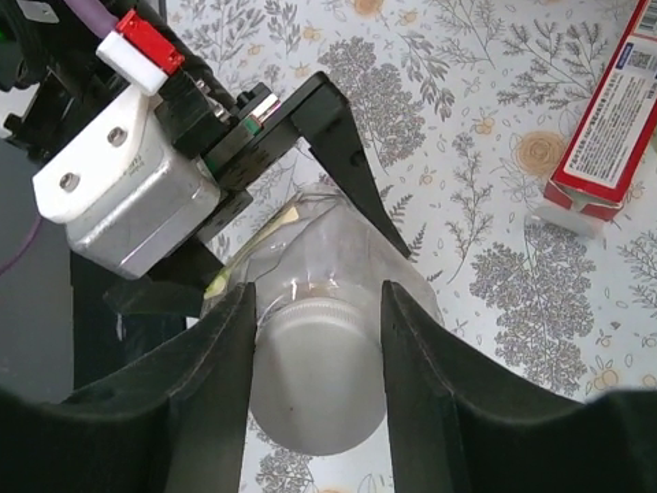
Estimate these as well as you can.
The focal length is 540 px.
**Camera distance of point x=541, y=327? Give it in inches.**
approx. 15.5 in

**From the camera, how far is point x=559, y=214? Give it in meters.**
approx. 0.381 m

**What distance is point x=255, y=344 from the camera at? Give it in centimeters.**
approx. 14.3 cm

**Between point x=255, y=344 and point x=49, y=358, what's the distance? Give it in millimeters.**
approx. 472 mm

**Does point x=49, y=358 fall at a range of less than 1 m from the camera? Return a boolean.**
true

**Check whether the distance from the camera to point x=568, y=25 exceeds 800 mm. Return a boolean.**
false

